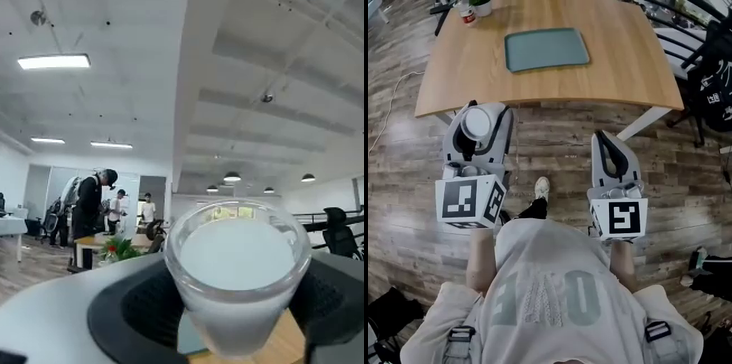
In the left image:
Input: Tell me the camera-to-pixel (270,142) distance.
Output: 5.18 metres
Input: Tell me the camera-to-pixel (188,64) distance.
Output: 1.10 metres
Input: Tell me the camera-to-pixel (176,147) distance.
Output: 2.81 metres
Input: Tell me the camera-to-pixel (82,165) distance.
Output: 6.02 metres
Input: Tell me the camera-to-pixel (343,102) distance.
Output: 2.74 metres
